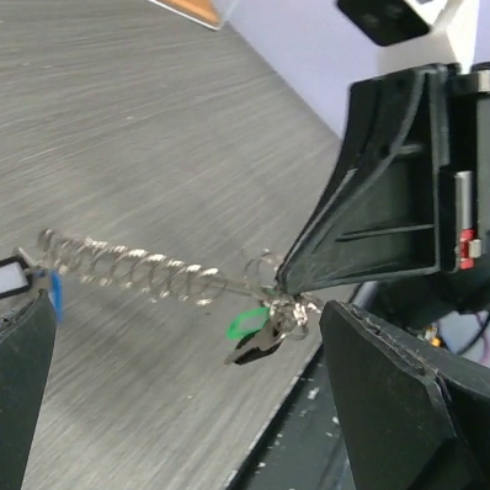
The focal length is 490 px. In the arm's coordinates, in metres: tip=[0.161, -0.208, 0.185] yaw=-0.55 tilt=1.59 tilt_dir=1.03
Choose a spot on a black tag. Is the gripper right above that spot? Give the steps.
Black tag: at (8, 278)
Spot straight below the gripper: (29, 466)
Error right in the picture ≈ -0.040 m
Error up in the picture ≈ 0.102 m
Picture right, in the arm's axes = (cos(yaw), sin(yaw)) = (cos(-0.55), sin(-0.55)) = (0.853, -0.523)
Picture up, in the arm's axes = (-sin(yaw), cos(yaw)) = (0.523, 0.853)
Move = error right · picture right + error up · picture up = -0.040 · (0.853, -0.523) + 0.102 · (0.523, 0.853) = (0.019, 0.108) m
Goal = tip + move = (0.161, -0.208) + (0.019, 0.108) = (0.180, -0.100) m
Distance to move = √(0.019² + 0.108²) = 0.110 m
Lined up (within 0.02 m)? 0.110 ≥ 0.02, so no
